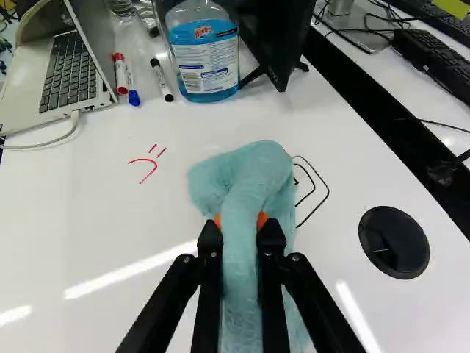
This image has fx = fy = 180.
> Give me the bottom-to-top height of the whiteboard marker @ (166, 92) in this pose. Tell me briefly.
Its top is 1.6 centimeters up.
